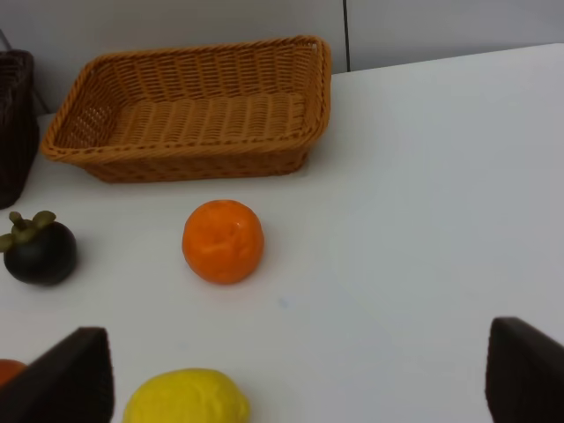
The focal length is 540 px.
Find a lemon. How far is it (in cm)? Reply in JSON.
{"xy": [185, 397], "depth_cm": 34.5}
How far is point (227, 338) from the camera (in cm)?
43.5
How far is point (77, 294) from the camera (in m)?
0.484
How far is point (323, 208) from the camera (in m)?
0.521
